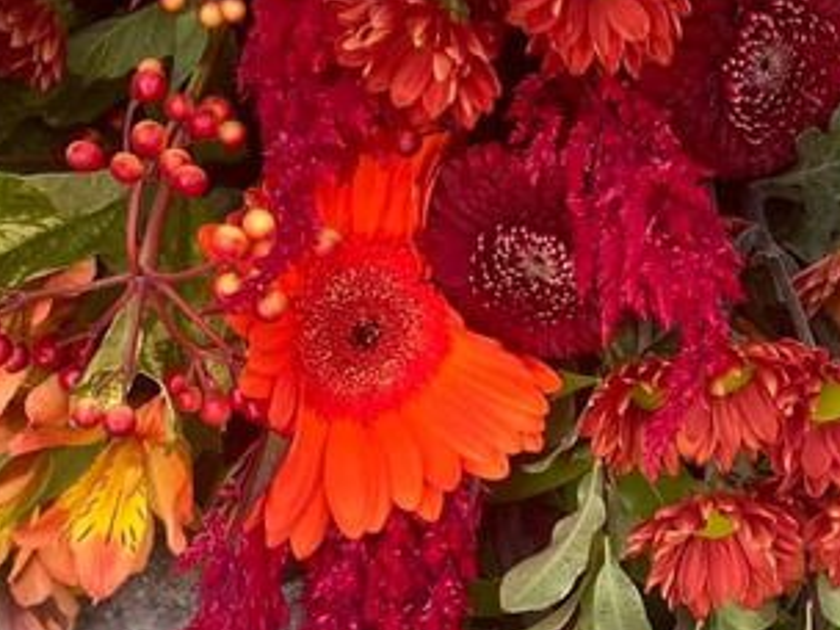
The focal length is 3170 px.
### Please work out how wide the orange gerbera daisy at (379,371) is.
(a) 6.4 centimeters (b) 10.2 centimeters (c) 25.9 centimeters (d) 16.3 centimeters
(b)

